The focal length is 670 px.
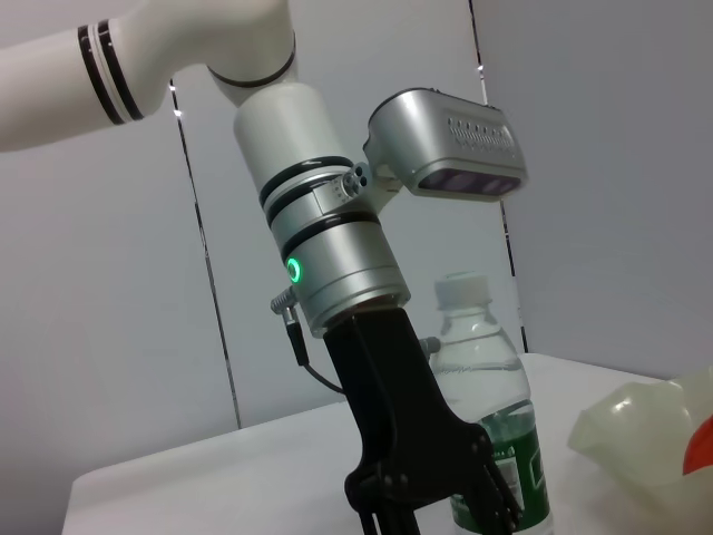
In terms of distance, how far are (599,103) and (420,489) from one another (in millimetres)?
558

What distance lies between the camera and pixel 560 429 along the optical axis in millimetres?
628

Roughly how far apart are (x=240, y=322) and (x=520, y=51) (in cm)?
47.9

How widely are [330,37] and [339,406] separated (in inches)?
18.23

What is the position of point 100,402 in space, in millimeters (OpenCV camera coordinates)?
(-304, 155, 787)

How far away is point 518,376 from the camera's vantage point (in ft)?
1.327

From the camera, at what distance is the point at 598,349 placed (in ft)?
2.660

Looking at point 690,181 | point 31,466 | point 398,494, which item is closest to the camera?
point 398,494

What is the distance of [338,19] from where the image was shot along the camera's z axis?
2.787 feet

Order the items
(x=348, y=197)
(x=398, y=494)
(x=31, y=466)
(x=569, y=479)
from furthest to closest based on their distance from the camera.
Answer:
(x=31, y=466) > (x=569, y=479) > (x=348, y=197) > (x=398, y=494)

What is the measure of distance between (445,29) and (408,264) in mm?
313

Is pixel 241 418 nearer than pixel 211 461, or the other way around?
pixel 211 461

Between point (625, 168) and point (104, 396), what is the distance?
0.632 meters

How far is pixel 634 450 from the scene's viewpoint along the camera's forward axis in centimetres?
48.7

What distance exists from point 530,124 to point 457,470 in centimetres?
61.6

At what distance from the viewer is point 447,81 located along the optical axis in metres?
0.899

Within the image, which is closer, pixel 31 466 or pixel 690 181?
pixel 690 181

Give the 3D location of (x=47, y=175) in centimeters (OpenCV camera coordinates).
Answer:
(-35.3, -10.4, 76.0)

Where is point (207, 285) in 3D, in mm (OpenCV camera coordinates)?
(-189, 21, 820)

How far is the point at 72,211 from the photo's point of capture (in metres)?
0.769

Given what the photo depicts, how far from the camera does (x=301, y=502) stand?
569mm

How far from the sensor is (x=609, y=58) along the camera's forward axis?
0.702 metres

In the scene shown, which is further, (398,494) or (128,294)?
(128,294)
